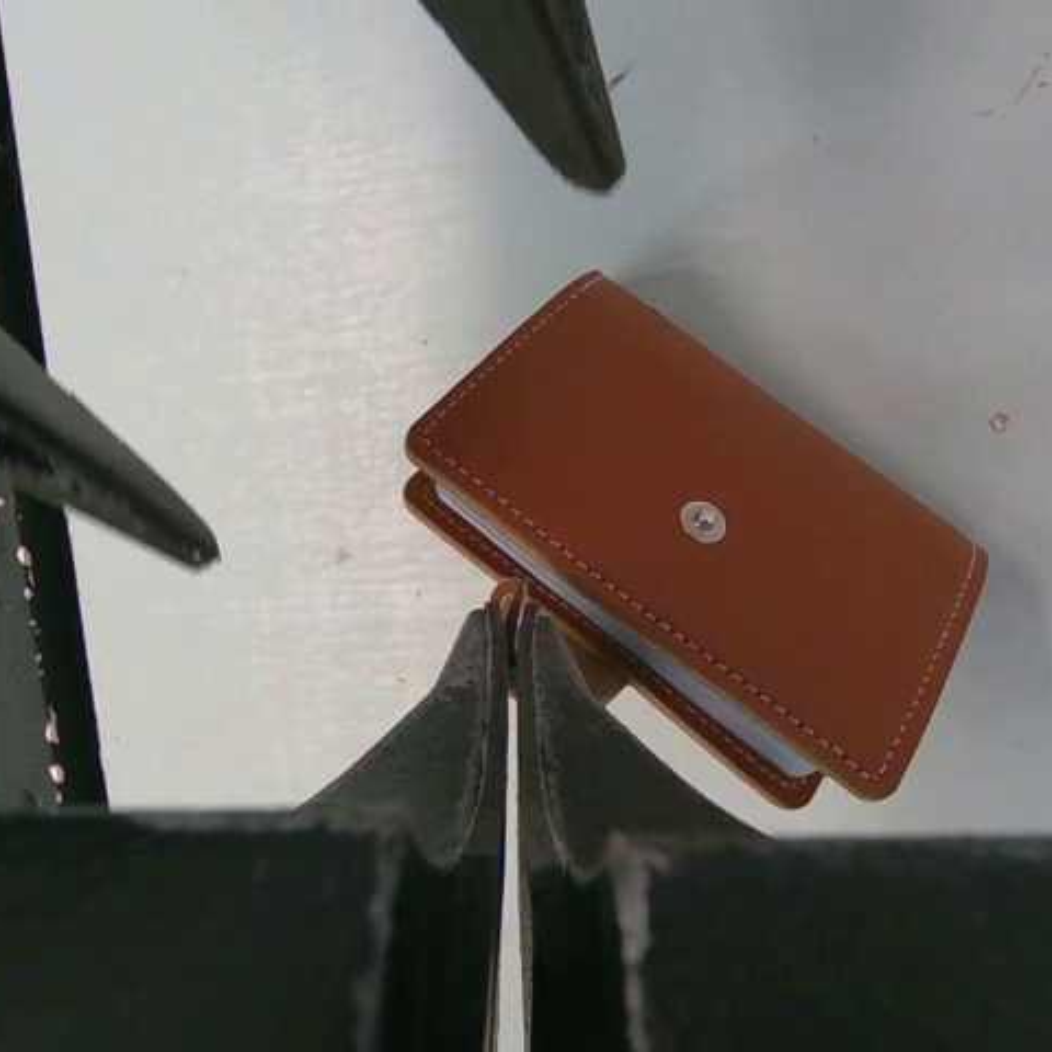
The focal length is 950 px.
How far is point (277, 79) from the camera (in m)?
0.24
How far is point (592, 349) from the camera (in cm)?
19.1
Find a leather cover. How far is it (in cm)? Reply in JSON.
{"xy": [601, 426], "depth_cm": 18.1}
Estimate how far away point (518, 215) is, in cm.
22.8
